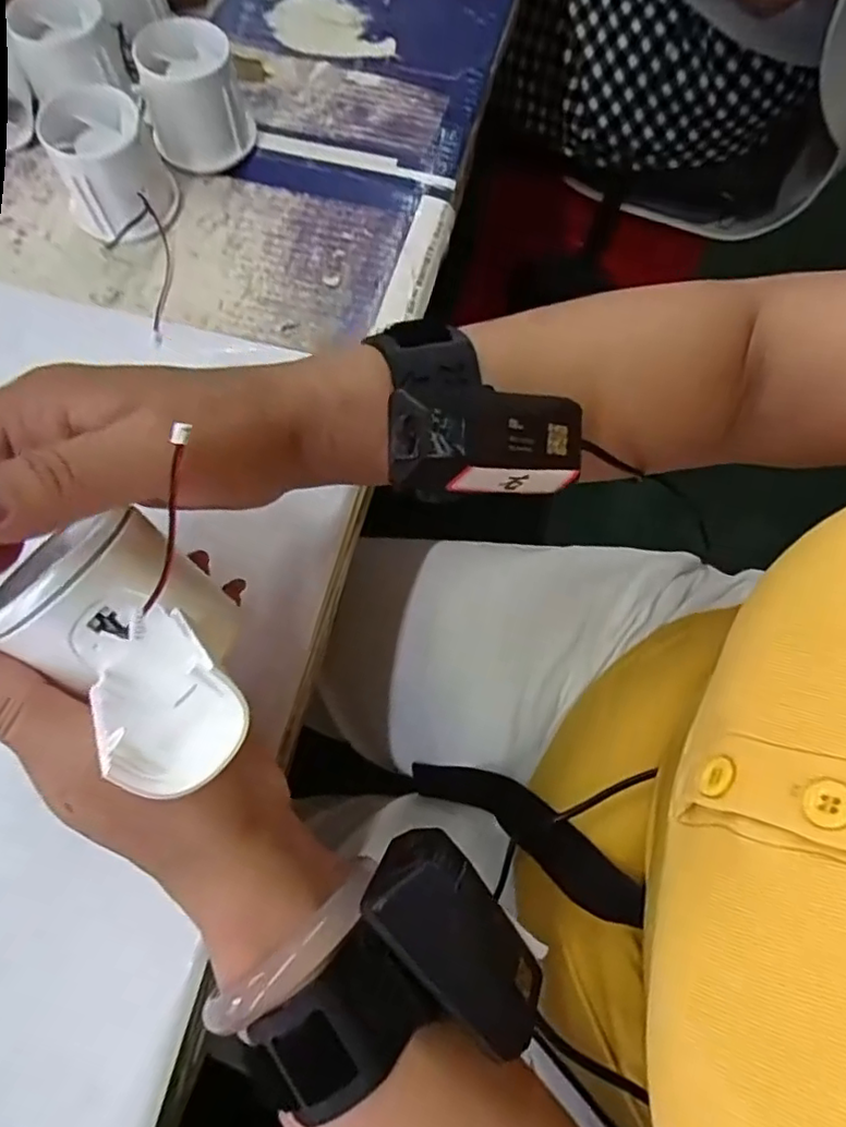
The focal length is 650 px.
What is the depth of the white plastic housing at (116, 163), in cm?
34.1
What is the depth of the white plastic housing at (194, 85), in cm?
36.4
